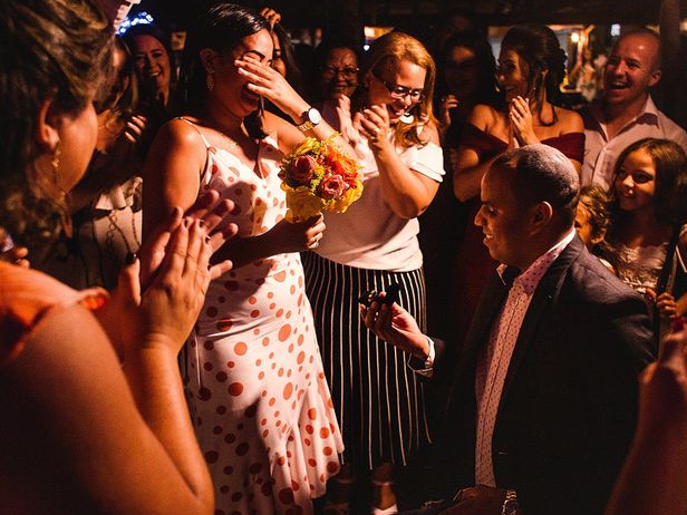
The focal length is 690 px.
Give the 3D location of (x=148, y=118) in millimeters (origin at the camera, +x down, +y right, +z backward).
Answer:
(-579, -812, -2897)

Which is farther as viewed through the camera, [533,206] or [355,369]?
[355,369]

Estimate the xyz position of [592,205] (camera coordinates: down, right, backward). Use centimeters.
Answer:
(-24, 117, -326)

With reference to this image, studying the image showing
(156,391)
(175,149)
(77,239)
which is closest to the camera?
(156,391)

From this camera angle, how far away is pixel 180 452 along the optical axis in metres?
1.11

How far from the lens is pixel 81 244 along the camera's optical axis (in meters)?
2.79

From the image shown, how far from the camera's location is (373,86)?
10.6 feet

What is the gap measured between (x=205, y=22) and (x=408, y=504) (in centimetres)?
230

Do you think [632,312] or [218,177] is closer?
[632,312]

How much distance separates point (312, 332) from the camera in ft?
8.97

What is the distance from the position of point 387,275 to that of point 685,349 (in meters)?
2.00

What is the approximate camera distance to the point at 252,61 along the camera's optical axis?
2405mm

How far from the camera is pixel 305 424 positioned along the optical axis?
270cm

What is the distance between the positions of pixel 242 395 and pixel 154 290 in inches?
47.6

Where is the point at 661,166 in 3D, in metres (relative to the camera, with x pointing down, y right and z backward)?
(-0.42, 1.48, -3.25)

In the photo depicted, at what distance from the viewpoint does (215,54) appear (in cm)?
241

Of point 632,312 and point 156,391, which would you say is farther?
point 632,312

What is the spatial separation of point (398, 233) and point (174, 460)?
6.91 ft

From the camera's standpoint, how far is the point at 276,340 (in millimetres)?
2507

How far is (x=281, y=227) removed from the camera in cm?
238

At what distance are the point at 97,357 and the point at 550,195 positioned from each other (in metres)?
1.47

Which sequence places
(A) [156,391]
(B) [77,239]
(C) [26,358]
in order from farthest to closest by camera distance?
(B) [77,239] → (A) [156,391] → (C) [26,358]

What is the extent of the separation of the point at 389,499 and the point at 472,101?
2192 millimetres
